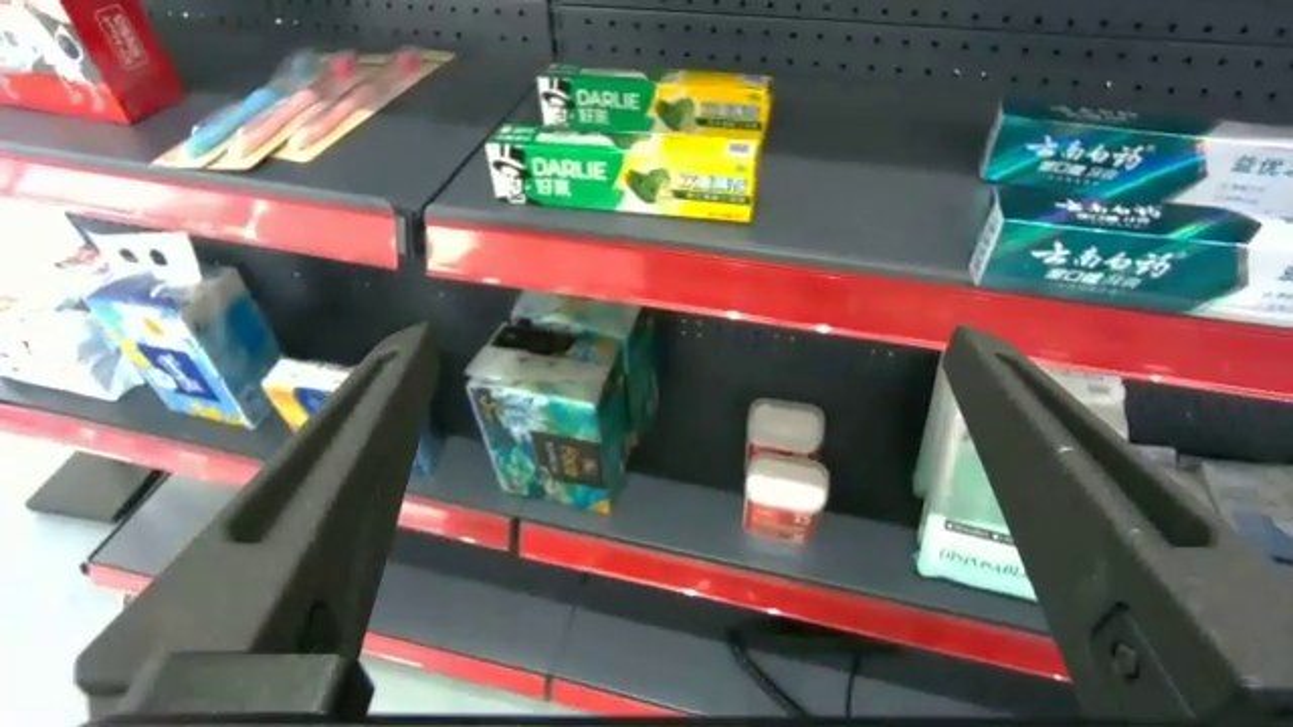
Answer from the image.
**Question:** check: width of the dark green carton < 100 millimeters?
**Answer:** Nope.

